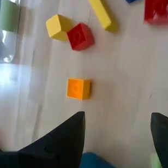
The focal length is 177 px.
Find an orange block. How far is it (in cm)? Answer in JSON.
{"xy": [78, 88], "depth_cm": 27.6}
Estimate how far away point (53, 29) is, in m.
0.288
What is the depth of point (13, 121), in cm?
41.3
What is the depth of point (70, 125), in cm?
8.4
